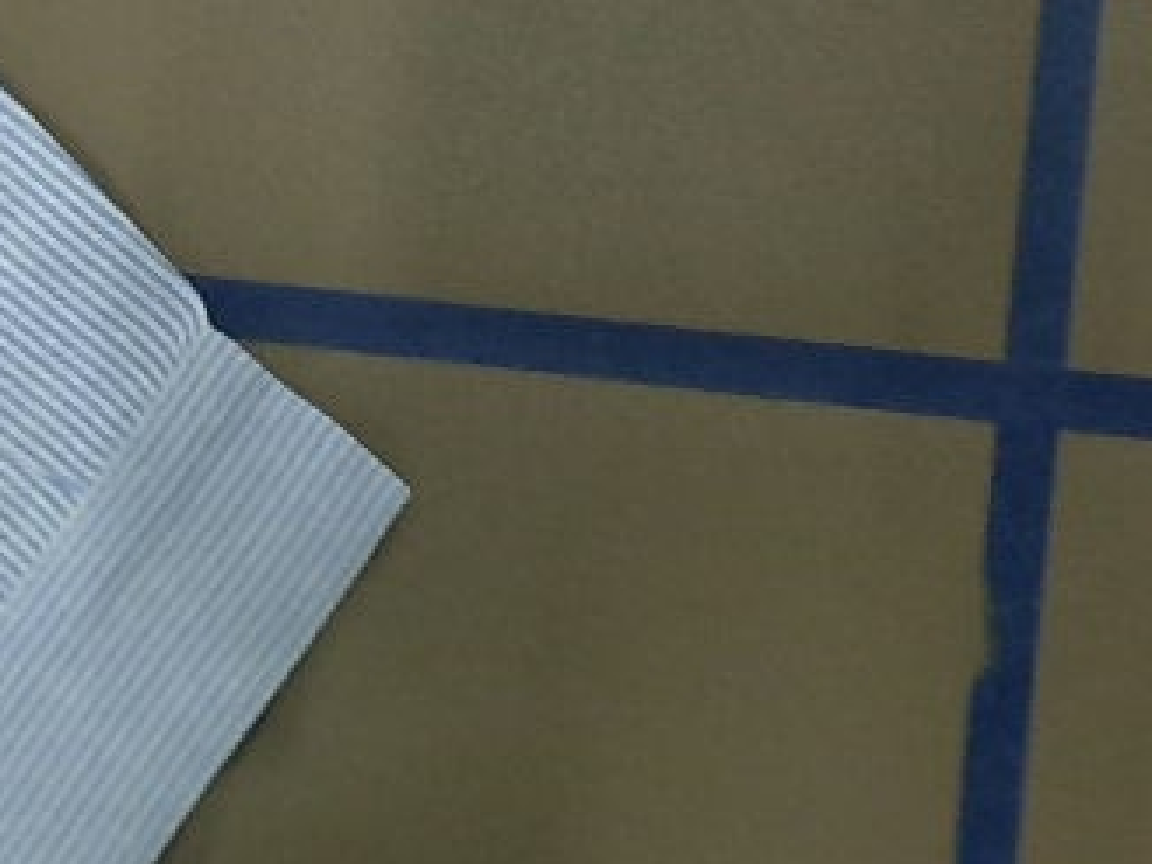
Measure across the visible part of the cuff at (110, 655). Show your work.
Real span ≈ 4.4 cm
Endpoints: (21, 590), (233, 745)
Span in the image = √((233 - 21)² + (745 - 590)²) = 263 px
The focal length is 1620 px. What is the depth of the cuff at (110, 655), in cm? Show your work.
Depth = focal length × real span / span in the image = 1620 × 4.4 / 263 = 27.1 cm
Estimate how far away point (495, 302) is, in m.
0.271
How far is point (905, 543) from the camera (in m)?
0.265
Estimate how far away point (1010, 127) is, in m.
0.268
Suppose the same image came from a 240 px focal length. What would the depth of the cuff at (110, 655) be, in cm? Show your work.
Depth = focal length × real span / span in the image = 240 × 4.4 / 263 = 4.0 cm
